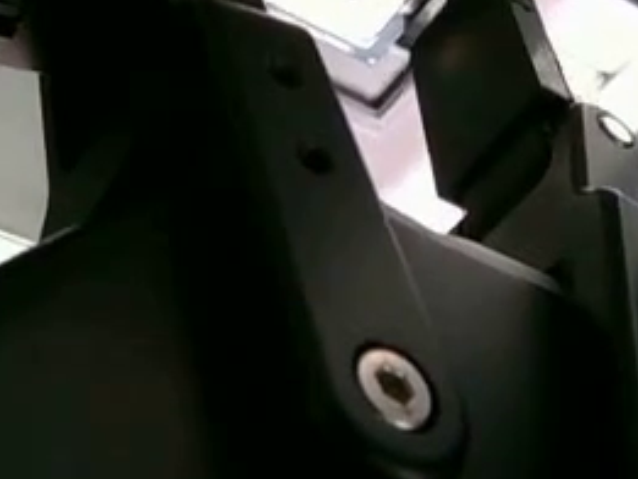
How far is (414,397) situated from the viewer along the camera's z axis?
2.80 inches

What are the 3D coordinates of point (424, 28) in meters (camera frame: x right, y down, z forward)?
(0.017, -0.034, 0.153)

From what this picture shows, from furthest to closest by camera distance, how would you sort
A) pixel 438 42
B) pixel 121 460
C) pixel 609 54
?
pixel 609 54, pixel 438 42, pixel 121 460

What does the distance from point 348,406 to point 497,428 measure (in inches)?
0.80

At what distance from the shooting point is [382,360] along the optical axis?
0.072m

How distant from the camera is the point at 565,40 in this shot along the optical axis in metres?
0.182

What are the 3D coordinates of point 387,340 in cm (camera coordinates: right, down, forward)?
(0.5, 0.7, 7.3)

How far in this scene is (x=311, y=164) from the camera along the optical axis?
86 mm

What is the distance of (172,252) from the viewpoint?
82mm

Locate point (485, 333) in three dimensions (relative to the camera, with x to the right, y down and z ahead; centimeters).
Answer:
(1.5, 0.8, 9.0)

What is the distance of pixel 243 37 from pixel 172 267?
0.081 ft

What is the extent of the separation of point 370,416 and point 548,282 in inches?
1.64

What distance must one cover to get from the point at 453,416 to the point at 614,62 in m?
0.132

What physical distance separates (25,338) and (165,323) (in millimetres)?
11

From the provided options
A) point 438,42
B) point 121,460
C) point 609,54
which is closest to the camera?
point 121,460

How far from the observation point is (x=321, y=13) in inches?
5.96

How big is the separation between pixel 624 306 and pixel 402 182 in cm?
10.8

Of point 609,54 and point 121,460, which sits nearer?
point 121,460

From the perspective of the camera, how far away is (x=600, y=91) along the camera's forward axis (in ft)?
0.628

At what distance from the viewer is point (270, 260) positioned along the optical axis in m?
0.075

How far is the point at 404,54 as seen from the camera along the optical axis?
162mm
